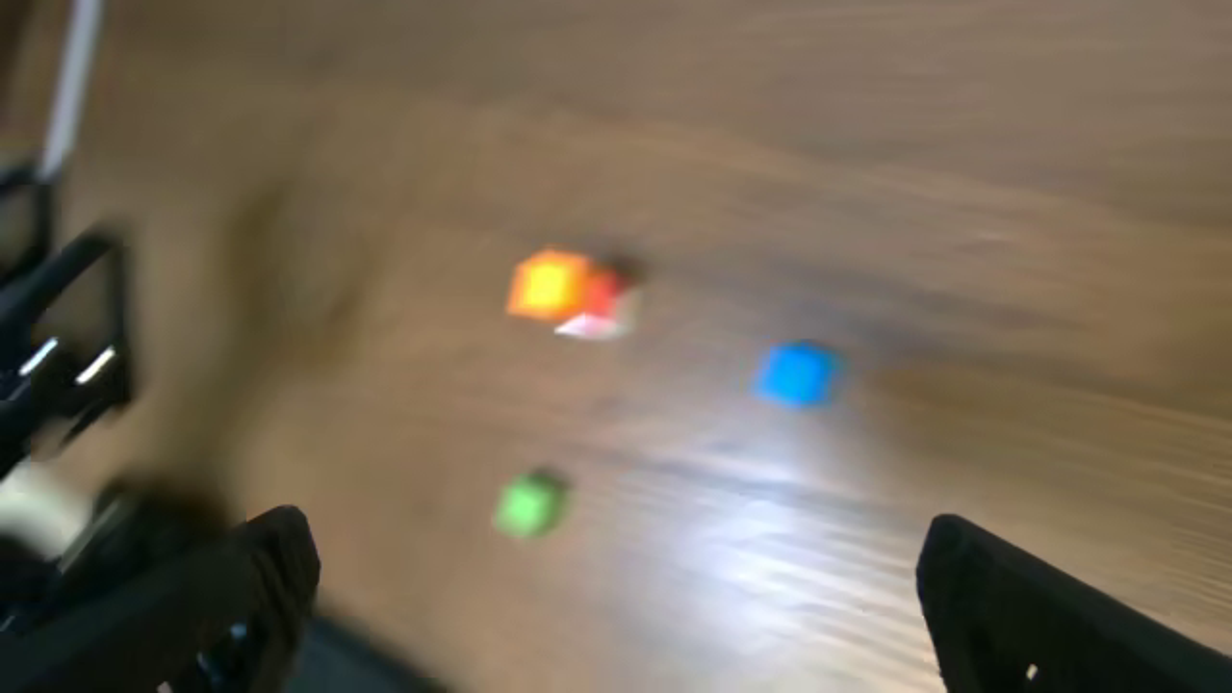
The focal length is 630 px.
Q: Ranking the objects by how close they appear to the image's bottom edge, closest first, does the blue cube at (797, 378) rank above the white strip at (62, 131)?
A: yes
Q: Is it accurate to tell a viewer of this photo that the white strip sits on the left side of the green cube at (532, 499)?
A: yes
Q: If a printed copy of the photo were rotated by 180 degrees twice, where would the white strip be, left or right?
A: left
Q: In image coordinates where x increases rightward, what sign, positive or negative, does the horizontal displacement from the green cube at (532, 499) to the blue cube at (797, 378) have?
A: positive
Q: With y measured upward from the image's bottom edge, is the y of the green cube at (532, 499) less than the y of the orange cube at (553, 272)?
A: yes
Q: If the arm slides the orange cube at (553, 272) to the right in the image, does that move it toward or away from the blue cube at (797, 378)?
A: toward
